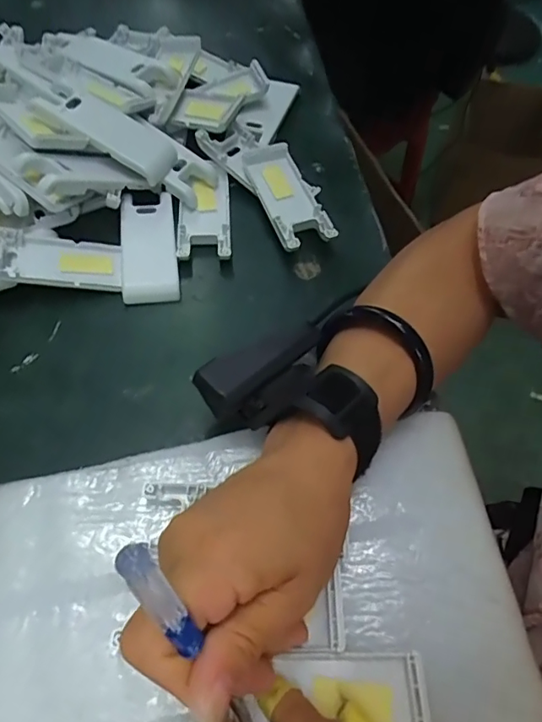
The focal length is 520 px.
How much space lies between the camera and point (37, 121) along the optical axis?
1.232 feet

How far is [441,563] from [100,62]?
17.63 inches

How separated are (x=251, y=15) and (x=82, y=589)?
0.62m

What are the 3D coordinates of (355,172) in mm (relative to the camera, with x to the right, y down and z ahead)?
(71, -157, 431)

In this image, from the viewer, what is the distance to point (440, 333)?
31.9 cm

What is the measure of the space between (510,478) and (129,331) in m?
0.94

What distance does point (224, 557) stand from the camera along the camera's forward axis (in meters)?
0.19

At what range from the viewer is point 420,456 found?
0.30 m

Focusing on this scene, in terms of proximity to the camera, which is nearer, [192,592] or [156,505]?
[192,592]

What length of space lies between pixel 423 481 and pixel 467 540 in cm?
3.8

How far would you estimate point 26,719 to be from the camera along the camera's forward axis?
0.22m

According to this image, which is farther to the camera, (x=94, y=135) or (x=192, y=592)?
(x=94, y=135)

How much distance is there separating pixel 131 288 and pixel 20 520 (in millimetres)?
165

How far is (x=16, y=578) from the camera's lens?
0.25 metres

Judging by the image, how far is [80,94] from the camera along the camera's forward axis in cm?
38.2

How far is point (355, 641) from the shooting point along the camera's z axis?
0.798ft

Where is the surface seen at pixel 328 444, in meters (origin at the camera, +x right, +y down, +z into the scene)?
(0.027, 0.039, 0.238)

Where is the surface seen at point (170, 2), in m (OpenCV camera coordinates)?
(-0.113, -0.405, 0.583)

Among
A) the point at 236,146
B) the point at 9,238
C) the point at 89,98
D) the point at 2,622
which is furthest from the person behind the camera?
the point at 236,146

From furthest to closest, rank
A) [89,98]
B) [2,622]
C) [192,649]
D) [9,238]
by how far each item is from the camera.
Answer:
[89,98] > [9,238] > [2,622] > [192,649]

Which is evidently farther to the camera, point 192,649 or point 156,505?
point 156,505

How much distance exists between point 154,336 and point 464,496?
217 millimetres

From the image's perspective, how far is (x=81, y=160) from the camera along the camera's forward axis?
383mm
